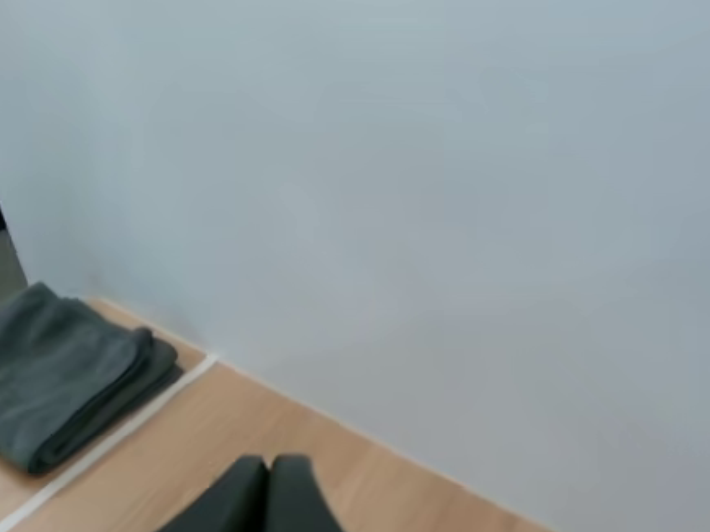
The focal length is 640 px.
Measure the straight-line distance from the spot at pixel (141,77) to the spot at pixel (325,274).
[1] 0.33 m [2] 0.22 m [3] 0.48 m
2
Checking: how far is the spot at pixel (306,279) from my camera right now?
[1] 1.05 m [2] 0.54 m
2
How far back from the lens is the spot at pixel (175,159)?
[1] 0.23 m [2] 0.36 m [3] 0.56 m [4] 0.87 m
3
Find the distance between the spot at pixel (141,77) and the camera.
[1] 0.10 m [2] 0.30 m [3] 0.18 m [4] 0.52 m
4
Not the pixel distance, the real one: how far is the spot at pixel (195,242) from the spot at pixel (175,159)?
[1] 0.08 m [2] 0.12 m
1
